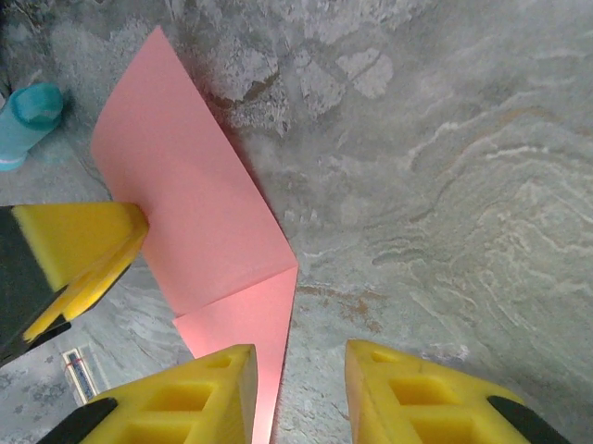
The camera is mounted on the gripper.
**Question:** which way to nudge the arm for the teal cylinder at column 26, row 120, left or right
**Answer:** Left

**Question:** As the gripper's camera sees it, which way, up or down, to aim at the teal cylinder at column 26, row 120?
**Answer:** Up

**Question:** Estimate the distance from the camera to the teal cylinder at column 26, row 120.
**Answer:** Approx. 256 millimeters

